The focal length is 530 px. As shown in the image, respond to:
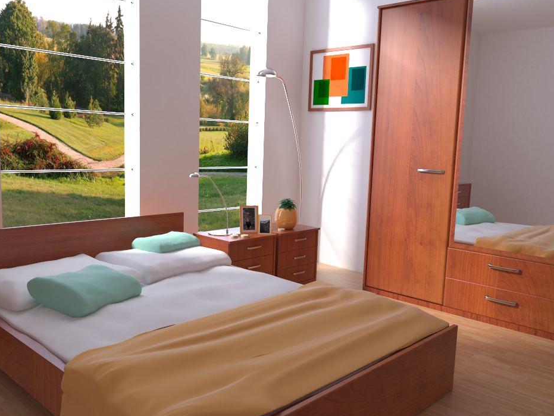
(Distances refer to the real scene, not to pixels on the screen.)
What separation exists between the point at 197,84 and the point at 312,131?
122 centimetres

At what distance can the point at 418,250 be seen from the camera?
3522 millimetres

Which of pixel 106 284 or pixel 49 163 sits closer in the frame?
pixel 106 284

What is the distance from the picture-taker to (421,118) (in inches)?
135

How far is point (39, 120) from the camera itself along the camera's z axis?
16.7 ft

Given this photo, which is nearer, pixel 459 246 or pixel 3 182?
pixel 459 246

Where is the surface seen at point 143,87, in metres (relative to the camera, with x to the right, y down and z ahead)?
(-0.90, -0.81, 3.55)

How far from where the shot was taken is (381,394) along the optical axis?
187 centimetres

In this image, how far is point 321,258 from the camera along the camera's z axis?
469cm

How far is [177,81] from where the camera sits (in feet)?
12.3

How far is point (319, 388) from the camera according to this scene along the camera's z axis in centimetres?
165

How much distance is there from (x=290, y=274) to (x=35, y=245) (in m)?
1.72

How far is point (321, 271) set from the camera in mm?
4379

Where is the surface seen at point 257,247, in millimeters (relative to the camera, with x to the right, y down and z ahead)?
(-130, 264, 3496)

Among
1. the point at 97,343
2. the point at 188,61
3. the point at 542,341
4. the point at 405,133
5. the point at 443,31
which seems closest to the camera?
the point at 97,343

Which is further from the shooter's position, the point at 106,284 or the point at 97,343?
the point at 106,284

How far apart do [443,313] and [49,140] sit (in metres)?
4.00

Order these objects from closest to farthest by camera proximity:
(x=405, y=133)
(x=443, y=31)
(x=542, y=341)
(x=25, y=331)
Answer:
(x=25, y=331)
(x=542, y=341)
(x=443, y=31)
(x=405, y=133)

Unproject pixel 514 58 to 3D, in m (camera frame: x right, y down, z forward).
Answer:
(1.35, -0.85, 3.02)

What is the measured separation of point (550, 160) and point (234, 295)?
1882 millimetres

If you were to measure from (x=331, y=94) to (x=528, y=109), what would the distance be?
71.6 inches

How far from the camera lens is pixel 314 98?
4610mm

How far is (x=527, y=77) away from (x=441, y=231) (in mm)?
1038
